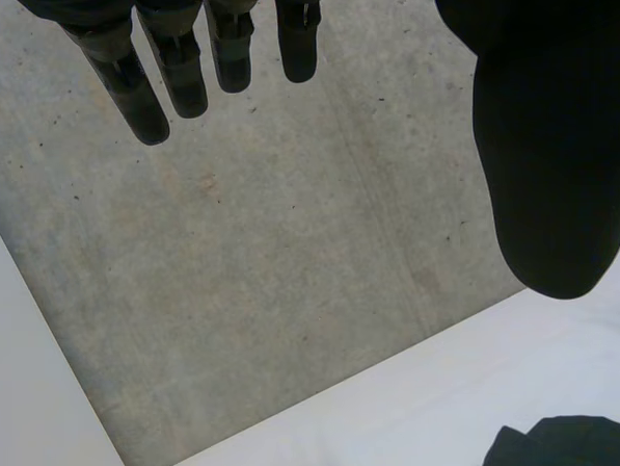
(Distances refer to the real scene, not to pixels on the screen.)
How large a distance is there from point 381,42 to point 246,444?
0.70 meters

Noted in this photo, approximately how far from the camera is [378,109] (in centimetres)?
69.9

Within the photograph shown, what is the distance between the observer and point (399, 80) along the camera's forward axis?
701mm

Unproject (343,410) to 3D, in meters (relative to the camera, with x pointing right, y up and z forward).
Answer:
(0.052, -0.276, 0.632)

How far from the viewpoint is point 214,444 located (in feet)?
2.28

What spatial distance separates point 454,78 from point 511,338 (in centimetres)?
44.9

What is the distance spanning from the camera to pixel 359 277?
2.349ft

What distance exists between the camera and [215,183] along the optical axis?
2.183ft

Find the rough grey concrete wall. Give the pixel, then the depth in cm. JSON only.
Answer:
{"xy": [290, 274], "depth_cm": 69.6}

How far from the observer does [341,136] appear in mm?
692

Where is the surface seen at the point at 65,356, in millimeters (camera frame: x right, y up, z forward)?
(-390, -197, 647)

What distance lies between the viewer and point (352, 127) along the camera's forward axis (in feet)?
2.28

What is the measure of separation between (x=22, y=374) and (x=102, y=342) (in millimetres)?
131

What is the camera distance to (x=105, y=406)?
0.67 meters

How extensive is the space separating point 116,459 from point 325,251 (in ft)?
1.57
